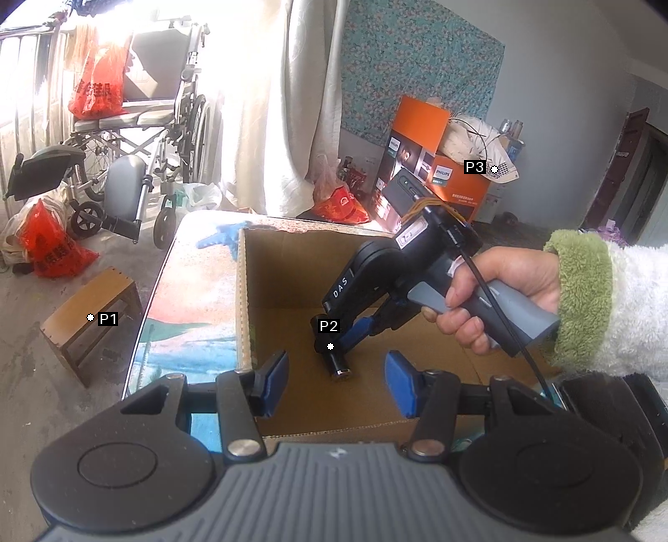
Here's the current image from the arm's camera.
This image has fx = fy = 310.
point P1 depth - 617 millimeters.
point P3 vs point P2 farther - Point P3.
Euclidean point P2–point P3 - 1500 millimeters.
